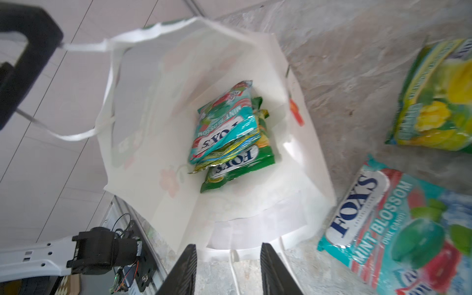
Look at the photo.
Suppose the teal packet located at (398, 227) and the teal snack trade spots. Would the teal packet located at (398, 227) then be the one farther left in the image?

Yes

From the camera's perspective, if the gripper moves sideways to knock the teal packet located at (398, 227) aside, is the gripper side closest to the teal packet located at (398, 227) its right or left?

Right

Treated as a south-up map, would the teal packet located at (398, 227) lie to the south of the teal snack?

No

